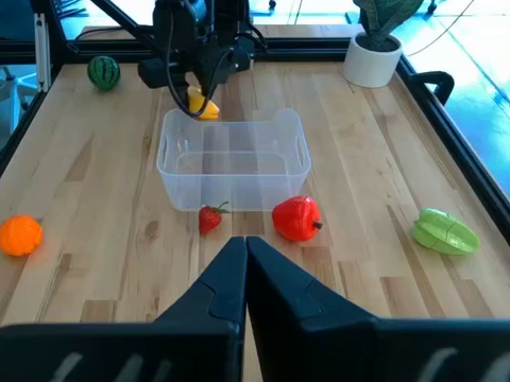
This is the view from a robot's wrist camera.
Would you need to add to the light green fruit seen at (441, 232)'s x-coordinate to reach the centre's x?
no
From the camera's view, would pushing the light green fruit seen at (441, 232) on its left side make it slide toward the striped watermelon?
no
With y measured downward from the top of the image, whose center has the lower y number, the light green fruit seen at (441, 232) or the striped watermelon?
the striped watermelon
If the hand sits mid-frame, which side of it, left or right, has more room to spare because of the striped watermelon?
right
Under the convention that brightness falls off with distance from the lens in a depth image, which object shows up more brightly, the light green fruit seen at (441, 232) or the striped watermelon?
the light green fruit
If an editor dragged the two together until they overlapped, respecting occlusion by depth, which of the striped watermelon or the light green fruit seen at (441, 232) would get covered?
the striped watermelon
